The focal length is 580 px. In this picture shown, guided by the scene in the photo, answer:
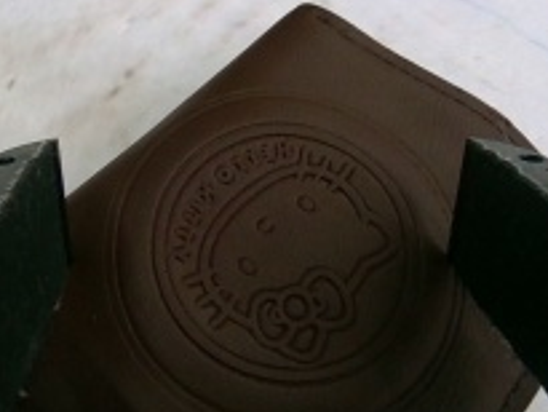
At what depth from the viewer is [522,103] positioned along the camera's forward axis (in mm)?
169

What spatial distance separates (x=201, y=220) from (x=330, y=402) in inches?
1.40

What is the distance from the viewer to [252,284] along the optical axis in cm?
9.5

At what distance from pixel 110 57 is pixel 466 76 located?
0.325 feet

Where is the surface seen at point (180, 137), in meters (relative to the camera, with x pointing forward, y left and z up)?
(0.106, 0.017, 0.012)

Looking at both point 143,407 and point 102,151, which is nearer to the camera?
point 143,407

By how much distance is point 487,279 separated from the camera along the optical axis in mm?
95

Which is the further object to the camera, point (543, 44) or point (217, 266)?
point (543, 44)

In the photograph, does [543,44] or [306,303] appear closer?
[306,303]

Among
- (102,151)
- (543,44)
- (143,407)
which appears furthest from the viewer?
(543,44)

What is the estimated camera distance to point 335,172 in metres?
0.106

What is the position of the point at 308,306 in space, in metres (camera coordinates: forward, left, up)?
(0.095, -0.005, -0.016)

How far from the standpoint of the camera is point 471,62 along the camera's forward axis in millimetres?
172

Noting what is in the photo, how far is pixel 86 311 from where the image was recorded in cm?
9.1

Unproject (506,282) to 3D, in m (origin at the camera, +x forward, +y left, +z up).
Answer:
(0.091, -0.034, -0.011)

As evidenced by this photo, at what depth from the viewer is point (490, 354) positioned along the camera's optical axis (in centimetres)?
9.9

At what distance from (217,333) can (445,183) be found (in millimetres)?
51

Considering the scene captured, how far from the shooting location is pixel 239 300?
93 mm

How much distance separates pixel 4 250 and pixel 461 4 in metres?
0.159

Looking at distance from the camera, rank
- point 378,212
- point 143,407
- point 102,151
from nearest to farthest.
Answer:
point 143,407 < point 378,212 < point 102,151

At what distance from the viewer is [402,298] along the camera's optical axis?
99 mm

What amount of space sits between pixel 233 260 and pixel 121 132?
62 millimetres
